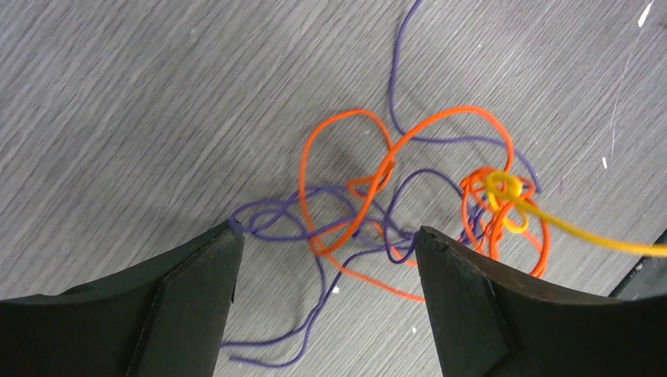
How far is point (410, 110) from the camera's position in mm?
162

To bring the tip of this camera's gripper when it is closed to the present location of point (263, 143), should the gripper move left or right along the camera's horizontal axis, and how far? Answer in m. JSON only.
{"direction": "left", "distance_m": 0.027}

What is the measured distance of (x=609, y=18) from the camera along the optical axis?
18.3 centimetres

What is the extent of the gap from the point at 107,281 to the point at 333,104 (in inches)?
4.18

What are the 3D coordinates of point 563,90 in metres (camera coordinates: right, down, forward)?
(0.128, -0.055, 0.187)

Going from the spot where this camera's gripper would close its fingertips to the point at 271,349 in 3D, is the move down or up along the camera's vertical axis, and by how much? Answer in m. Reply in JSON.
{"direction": "down", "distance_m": 0.065}

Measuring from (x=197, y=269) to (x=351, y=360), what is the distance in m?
0.131

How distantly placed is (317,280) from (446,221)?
0.253ft

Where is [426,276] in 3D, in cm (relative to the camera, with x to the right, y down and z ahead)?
(3.4, 3.2, 12.4)

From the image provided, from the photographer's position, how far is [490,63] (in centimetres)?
16.8

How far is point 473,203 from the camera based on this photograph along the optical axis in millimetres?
186

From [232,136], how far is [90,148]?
5.2 centimetres

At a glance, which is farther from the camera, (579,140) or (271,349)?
(579,140)

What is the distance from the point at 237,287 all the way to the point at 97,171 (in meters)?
0.076

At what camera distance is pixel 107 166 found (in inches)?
5.12

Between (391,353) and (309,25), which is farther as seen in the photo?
(391,353)

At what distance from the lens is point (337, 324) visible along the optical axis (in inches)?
7.26

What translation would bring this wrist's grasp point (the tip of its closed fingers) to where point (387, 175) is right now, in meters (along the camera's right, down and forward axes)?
(0.030, -0.025, 0.018)

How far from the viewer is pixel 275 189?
0.153m

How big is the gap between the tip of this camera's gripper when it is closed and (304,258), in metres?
0.026

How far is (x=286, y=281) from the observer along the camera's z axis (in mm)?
168

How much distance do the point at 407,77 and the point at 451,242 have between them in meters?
0.082

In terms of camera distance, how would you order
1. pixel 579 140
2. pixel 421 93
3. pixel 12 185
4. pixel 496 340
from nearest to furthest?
pixel 496 340
pixel 12 185
pixel 421 93
pixel 579 140

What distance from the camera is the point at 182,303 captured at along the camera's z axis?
0.293 ft

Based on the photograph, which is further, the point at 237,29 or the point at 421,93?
the point at 421,93

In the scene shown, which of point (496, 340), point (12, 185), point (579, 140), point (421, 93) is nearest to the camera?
point (496, 340)

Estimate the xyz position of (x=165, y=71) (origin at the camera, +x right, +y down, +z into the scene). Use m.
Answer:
(-0.063, -0.044, 0.127)
